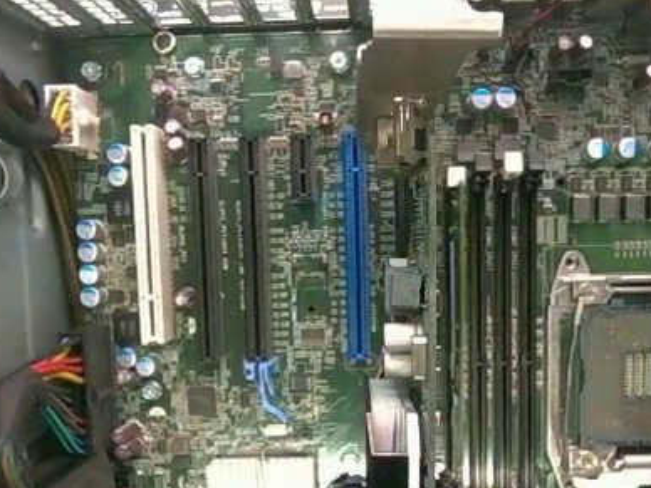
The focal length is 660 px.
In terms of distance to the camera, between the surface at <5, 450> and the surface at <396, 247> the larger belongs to the surface at <396, 247>.
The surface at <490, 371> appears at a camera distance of 26.6 centimetres.
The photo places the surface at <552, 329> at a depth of 26.4 centimetres.
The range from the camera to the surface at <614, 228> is 26.3 centimetres.
